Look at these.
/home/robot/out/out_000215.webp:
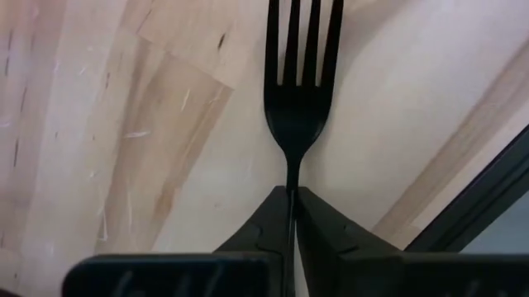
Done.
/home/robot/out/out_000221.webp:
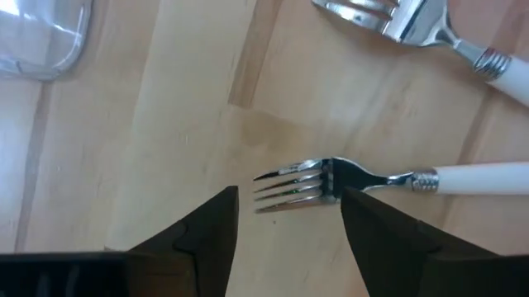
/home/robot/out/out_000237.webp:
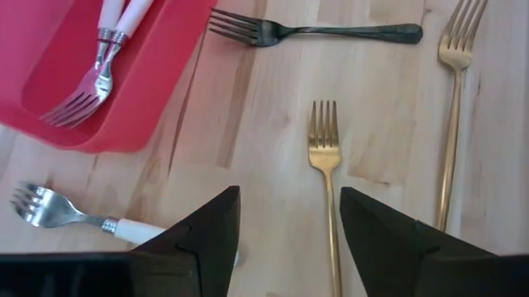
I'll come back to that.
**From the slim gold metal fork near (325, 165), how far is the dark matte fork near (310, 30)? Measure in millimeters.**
112mm

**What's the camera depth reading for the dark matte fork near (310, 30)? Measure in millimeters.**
220mm

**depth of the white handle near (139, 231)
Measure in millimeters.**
182mm

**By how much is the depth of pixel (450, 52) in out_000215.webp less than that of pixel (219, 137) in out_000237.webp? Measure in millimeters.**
120mm

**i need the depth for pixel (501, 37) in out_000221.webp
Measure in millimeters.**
119mm

